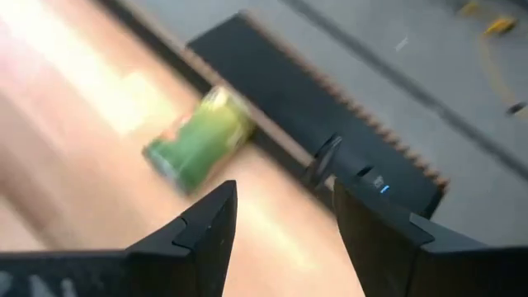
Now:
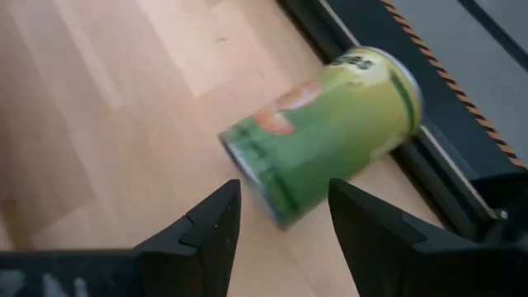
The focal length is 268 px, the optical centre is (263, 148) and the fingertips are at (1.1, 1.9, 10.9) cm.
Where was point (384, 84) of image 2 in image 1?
[223, 105]
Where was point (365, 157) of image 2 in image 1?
[224, 146]
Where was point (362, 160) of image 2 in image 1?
[223, 148]
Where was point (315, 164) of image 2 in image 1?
[200, 155]
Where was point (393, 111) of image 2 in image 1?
[230, 118]
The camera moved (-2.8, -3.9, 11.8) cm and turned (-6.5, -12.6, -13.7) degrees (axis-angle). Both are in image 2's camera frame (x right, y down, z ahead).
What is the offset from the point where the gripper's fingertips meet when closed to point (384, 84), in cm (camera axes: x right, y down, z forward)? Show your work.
Same point in image 1: (223, 105)
Lens distortion: small
With the camera's turn undone = (223, 105) rotated by (6.5, 12.6, 13.7) degrees = (297, 72)
Parallax in x = 297 - 384 = -87 px
Pixels from centre = 297 - 263 = 34 px
Depth = (focal length * move right - pixels from centre * move ahead) / parallax = (268 * (-2.8) - 34 * 11.8) / (-87) = (-750.4 - 401.2) / (-87) = -1151.6 / (-87) = 13.2 cm
Right of the camera = (x - centre x) * depth / focal length = (384 - 263) * 13.2 / 268 = 6.0 cm
Down from the camera = (y - centre y) * depth / focal length = (84 - 148) * 13.2 / 268 = -3.2 cm
From the fingertips = (right, down, depth) - fingertips = (6.0, -3.2, 13.2) - (1.1, 1.9, 10.9) = (4.9, -5.1, 2.3) cm
Would the fingertips close on that exact spot? no
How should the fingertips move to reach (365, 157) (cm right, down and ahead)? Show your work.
Same point in image 1: (224, 146)
Lens distortion: small
With the camera's turn undone = (224, 146) rotated by (6.5, 12.6, 13.7) degrees = (288, 114)
Parallax in x = 288 - 365 = -77 px
Pixels from centre = 288 - 263 = 25 px
Depth = (focal length * move right - pixels from centre * move ahead) / parallax = (268 * (-2.8) - 25 * 11.8) / (-77) = (-750.4 - 295) / (-77) = -1045.4 / (-77) = 13.6 cm
Right of the camera = (x - centre x) * depth / focal length = (365 - 263) * 13.6 / 268 = 5.2 cm
Down from the camera = (y - centre y) * depth / focal length = (157 - 148) * 13.6 / 268 = 0.5 cm
From the fingertips = (right, down, depth) - fingertips = (5.2, 0.5, 13.6) - (1.1, 1.9, 10.9) = (4.1, -1.4, 2.7) cm
Would the fingertips close on that exact spot? no
